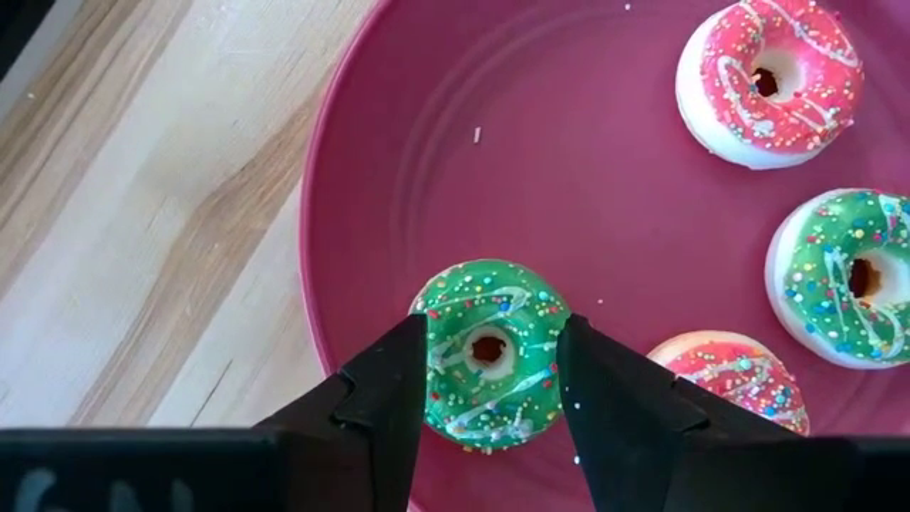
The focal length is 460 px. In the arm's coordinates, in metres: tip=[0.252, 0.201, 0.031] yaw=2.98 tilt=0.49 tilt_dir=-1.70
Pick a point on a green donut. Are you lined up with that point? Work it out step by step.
Green donut: at (498, 313)
Going straight down, the gripper lands at: (498, 339)
Gap right in the picture ≈ -0.001 m
Gap up in the picture ≈ 0.006 m
Picture right, in the arm's axes = (cos(yaw), sin(yaw)) = (cos(2.98), sin(2.98)) = (-0.987, 0.161)
Picture up, in the arm's axes = (-sin(yaw), cos(yaw)) = (-0.161, -0.987)
Move = gap right * picture right + gap up * picture up = -0.001 * (-0.987, 0.161) + 0.006 * (-0.161, -0.987) = (0.000, -0.006) m
Target = tip + move = (0.252, 0.201) + (0.000, -0.006) = (0.252, 0.195) m
Length of the move = sqrt(0.000^2 + (-0.006)^2) = 0.006 m
Lined up (within 0.02 m)? 0.006 < 0.02, so yes
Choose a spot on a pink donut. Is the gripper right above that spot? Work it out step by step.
Pink donut: at (769, 73)
Going straight down, the gripper lands at: (498, 339)
Gap right in the picture ≈ 0.080 m
Gap up in the picture ≈ 0.076 m
Picture right, in the arm's axes = (cos(yaw), sin(yaw)) = (cos(2.98), sin(2.98)) = (-0.987, 0.161)
Picture up, in the arm's axes = (-sin(yaw), cos(yaw)) = (-0.161, -0.987)
Move = gap right * picture right + gap up * picture up = 0.080 * (-0.987, 0.161) + 0.076 * (-0.161, -0.987) = (-0.091, -0.062) m
Target = tip + move = (0.252, 0.201) + (-0.091, -0.062) = (0.161, 0.139) m
Length of the move = sqrt((-0.091)^2 + (-0.062)^2) = 0.110 m
Lined up (within 0.02 m)? 0.110 >= 0.02, so no
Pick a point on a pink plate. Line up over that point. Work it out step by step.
Pink plate: at (586, 194)
Going straight down, the gripper lands at: (498, 339)
Gap right in the picture ≈ 0.028 m
Gap up in the picture ≈ 0.042 m
Picture right, in the arm's axes = (cos(yaw), sin(yaw)) = (cos(2.98), sin(2.98)) = (-0.987, 0.161)
Picture up, in the arm's axes = (-sin(yaw), cos(yaw)) = (-0.161, -0.987)
Move = gap right * picture right + gap up * picture up = 0.028 * (-0.987, 0.161) + 0.042 * (-0.161, -0.987) = (-0.034, -0.037) m
Target = tip + move = (0.252, 0.201) + (-0.034, -0.037) = (0.218, 0.164) m
Length of the move = sqrt((-0.034)^2 + (-0.037)^2) = 0.050 m
Lined up already (within 0.02 m)? 0.050 >= 0.02, so no
